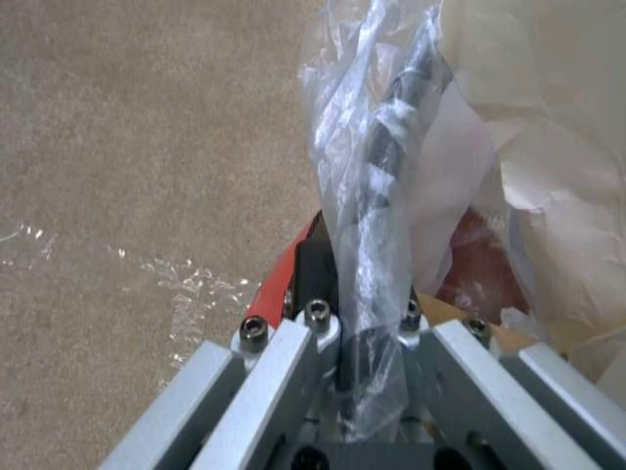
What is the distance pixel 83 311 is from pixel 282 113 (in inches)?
16.49

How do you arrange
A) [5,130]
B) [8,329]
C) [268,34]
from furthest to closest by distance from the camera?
[268,34] > [5,130] > [8,329]

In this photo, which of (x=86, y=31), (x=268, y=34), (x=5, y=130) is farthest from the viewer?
(x=268, y=34)

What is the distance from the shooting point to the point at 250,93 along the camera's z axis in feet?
2.067

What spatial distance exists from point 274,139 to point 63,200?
0.338 m

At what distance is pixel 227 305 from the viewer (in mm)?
469

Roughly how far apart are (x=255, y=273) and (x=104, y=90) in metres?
0.339

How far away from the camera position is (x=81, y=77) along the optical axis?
51.4cm

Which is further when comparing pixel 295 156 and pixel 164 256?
pixel 295 156

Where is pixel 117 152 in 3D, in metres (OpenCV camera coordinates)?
(-0.306, -0.094, 0.491)

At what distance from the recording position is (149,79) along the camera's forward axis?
55.8cm

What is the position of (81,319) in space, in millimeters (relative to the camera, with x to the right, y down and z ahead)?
(-294, 83, 398)

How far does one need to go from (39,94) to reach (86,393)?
1.155 feet

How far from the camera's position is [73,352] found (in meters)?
0.383

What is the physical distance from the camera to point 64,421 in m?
0.358

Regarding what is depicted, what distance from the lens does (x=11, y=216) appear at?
41.0 centimetres

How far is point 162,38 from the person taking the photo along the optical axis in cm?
60.0

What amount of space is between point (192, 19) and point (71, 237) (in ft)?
1.326

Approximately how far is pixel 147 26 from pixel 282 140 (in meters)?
0.302

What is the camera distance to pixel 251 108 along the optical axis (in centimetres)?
61.7

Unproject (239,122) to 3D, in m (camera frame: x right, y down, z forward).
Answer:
(-0.139, -0.155, 0.596)

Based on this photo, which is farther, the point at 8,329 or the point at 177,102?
the point at 177,102

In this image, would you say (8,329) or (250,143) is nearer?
(8,329)
